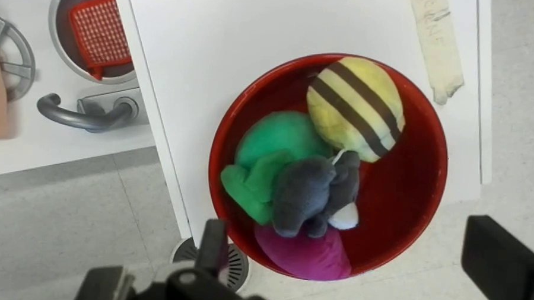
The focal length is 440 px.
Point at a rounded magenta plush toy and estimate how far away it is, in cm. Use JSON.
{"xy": [308, 255], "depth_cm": 28.4}
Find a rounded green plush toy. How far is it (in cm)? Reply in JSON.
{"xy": [279, 137], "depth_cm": 28.2}
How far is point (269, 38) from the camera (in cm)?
31.3
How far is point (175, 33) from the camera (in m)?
0.312
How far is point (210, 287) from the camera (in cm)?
11.1
